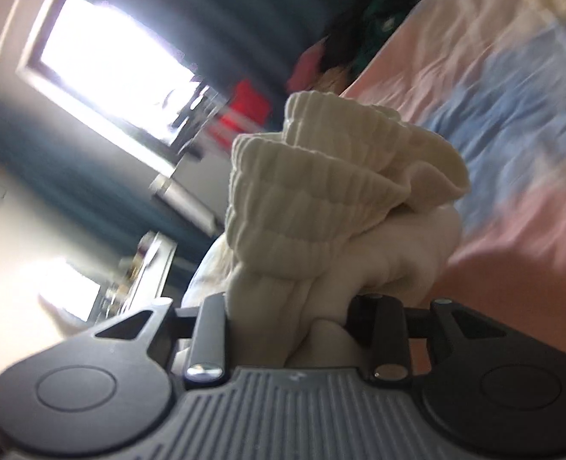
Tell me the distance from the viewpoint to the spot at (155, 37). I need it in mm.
Depth: 1458 millimetres.
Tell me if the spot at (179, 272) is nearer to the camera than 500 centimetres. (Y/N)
Y
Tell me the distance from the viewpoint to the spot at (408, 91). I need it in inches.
Close to 18.4 inches.
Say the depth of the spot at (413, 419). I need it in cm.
4.6 centimetres.
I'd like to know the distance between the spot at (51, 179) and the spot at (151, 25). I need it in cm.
Straight line: 152.3 centimetres.
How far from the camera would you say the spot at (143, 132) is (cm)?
Roughly 193.1 centimetres from the viewpoint.
